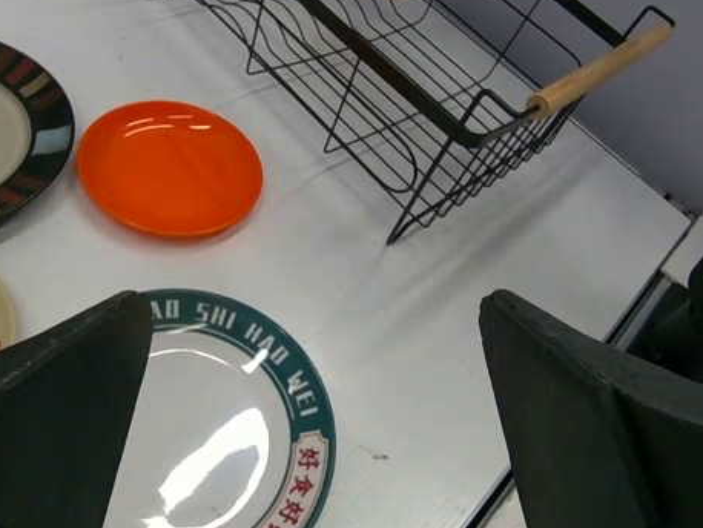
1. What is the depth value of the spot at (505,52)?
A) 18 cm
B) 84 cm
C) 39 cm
B
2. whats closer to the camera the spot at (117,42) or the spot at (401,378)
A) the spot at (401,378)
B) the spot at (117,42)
A
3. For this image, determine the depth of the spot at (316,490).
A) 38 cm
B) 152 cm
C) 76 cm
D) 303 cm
A
